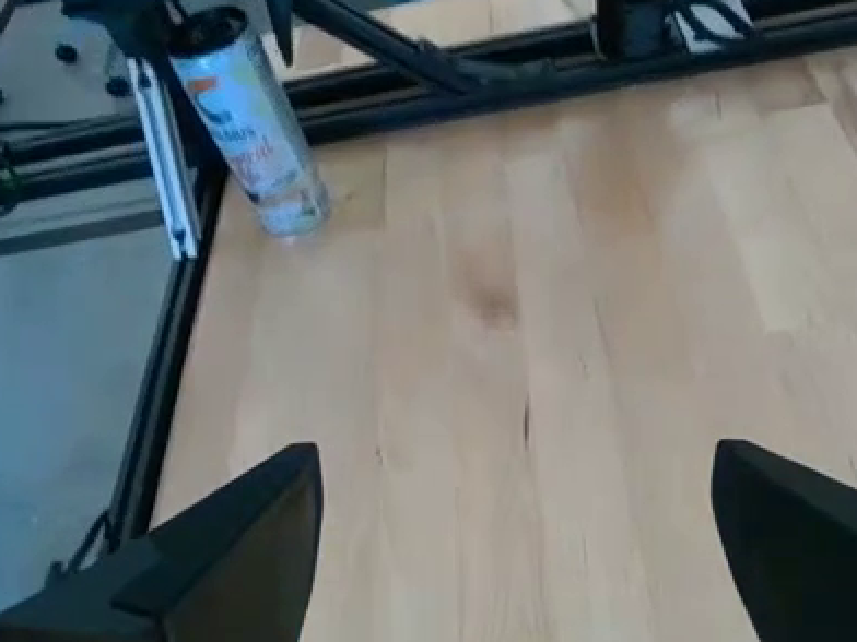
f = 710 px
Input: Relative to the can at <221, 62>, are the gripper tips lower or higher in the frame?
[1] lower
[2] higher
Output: [1] lower
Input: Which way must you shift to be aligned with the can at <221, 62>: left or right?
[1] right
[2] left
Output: [2] left
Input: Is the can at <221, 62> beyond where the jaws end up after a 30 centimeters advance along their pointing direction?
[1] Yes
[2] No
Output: [1] Yes
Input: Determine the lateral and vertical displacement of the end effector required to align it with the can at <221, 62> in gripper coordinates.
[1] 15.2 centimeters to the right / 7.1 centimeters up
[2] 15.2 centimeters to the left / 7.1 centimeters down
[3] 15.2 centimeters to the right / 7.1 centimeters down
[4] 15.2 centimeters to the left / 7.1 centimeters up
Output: [4] 15.2 centimeters to the left / 7.1 centimeters up
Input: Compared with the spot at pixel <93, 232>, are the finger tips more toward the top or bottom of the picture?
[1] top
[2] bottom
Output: [2] bottom
